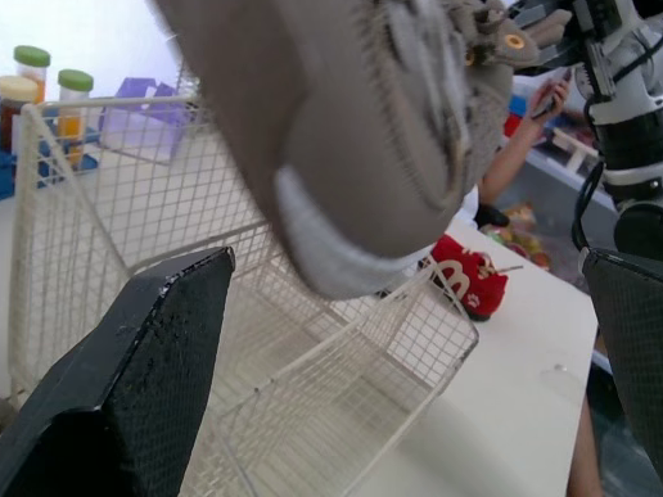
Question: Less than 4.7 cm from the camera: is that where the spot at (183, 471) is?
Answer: No.

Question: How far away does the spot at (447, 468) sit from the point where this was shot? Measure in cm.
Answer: 44.1 cm.

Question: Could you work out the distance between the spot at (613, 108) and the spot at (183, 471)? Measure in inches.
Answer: 15.2 in.

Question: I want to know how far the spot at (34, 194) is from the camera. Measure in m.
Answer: 0.254 m.

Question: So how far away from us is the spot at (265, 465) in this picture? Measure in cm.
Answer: 38.5 cm.

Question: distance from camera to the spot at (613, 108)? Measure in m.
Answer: 0.357 m.

